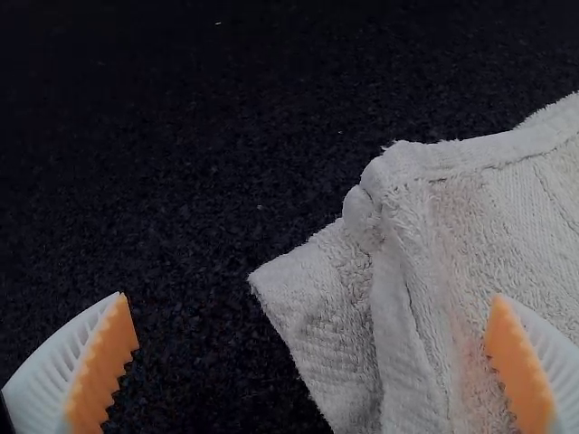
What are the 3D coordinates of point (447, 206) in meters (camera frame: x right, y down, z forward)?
(0.037, -0.005, 0.135)

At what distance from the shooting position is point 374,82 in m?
0.181

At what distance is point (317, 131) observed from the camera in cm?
17.1

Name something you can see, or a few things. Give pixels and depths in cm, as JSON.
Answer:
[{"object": "towel", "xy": [470, 245], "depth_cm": 13.3}]

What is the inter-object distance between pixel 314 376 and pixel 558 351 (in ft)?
0.189

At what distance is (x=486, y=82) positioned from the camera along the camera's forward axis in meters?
0.180

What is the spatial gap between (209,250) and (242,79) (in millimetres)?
74

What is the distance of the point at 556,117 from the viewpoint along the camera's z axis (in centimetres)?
15.7

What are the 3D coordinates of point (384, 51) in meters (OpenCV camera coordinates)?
(0.028, -0.070, 0.190)

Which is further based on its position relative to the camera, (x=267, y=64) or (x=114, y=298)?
(x=267, y=64)

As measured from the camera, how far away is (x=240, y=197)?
0.524 ft

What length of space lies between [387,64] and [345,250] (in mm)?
94

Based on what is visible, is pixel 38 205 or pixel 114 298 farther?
pixel 38 205

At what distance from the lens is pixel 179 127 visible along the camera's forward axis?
176mm

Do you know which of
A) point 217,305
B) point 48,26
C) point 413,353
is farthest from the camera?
point 48,26

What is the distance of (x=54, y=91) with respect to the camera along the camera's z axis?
7.63 inches

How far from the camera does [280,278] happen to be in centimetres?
11.7

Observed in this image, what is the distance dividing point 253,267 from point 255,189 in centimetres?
2.7
